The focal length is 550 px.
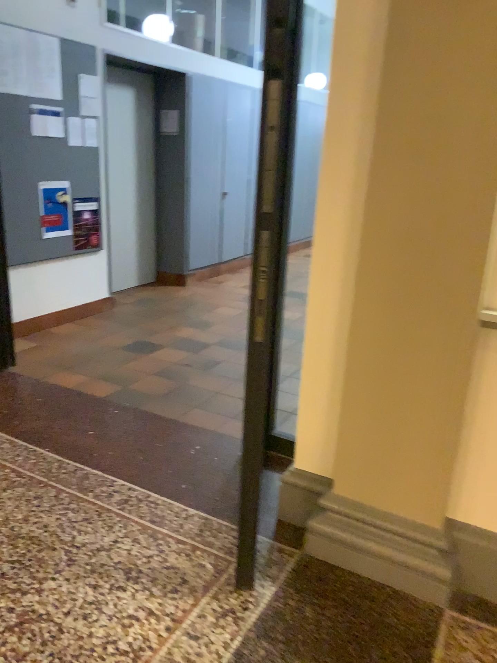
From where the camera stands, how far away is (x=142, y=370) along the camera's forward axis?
3641mm

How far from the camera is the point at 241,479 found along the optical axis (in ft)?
7.81

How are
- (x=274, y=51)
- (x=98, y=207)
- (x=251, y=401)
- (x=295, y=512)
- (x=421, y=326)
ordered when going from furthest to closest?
(x=98, y=207) → (x=251, y=401) → (x=295, y=512) → (x=421, y=326) → (x=274, y=51)

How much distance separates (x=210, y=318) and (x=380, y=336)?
3099mm

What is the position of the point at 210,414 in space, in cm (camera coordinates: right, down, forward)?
(-21, 50, 308)

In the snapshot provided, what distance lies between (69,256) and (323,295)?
10.5ft

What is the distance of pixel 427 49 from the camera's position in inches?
60.8

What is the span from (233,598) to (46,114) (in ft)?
12.0

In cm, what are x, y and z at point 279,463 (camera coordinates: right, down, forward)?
(15, 66, 261)

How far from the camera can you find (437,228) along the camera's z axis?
1.65m

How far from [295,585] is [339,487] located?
37 centimetres

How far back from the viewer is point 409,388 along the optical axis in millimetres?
1810

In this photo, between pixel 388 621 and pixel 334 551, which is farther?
pixel 334 551

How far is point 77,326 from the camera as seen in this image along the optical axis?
4469mm

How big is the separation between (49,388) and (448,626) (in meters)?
2.47

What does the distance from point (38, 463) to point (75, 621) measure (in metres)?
0.97

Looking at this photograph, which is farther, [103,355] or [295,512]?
[103,355]

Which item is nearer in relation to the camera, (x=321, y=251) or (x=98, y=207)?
(x=321, y=251)

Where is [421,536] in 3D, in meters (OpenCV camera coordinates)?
(0.60, 0.73, 1.88)

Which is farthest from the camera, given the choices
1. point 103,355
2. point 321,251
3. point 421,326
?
point 103,355

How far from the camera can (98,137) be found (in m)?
4.55

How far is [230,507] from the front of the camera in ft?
7.42

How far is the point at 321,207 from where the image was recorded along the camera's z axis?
189 centimetres
